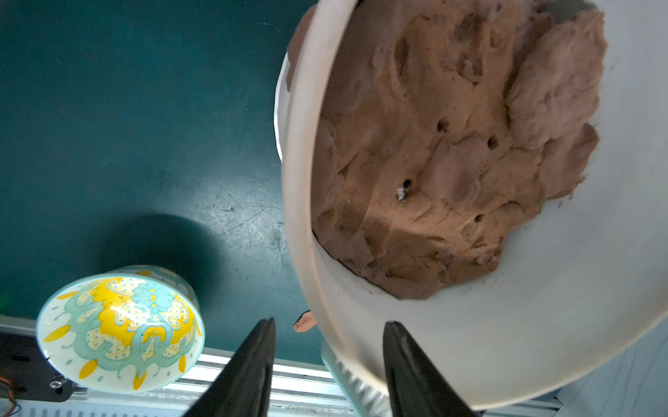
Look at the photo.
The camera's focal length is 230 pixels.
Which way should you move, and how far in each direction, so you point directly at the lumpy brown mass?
right: 2.6 in and up: 3.0 in
